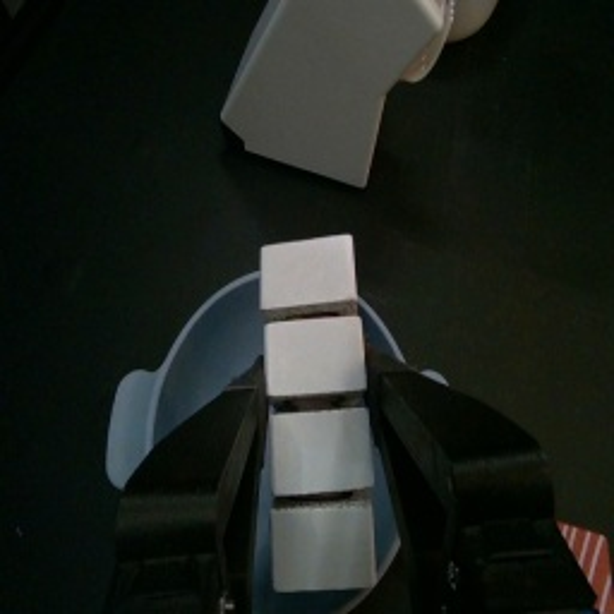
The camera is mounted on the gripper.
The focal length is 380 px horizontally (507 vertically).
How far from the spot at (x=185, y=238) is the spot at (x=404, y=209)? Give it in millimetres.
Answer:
151 millimetres.
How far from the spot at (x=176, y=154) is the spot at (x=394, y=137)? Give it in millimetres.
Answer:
163 millimetres.
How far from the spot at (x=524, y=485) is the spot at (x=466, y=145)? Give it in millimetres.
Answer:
256 millimetres.
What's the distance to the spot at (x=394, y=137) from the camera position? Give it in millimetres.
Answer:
284 millimetres.
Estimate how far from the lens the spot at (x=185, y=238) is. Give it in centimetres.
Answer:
25.3 centimetres.
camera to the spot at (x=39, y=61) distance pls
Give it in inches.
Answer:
11.8 inches.
